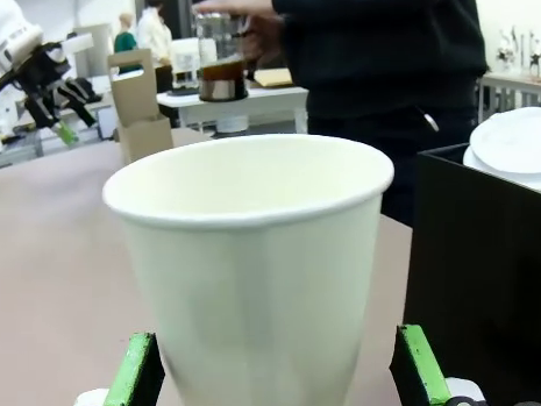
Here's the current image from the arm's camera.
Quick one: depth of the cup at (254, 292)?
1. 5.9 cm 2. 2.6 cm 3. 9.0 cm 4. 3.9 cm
3

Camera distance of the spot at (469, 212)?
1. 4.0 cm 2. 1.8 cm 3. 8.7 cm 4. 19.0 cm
4

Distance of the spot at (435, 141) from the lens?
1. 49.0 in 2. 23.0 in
2

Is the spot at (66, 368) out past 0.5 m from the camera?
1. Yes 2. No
2

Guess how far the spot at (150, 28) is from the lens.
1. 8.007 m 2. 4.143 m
2

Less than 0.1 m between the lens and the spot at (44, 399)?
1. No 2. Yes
1

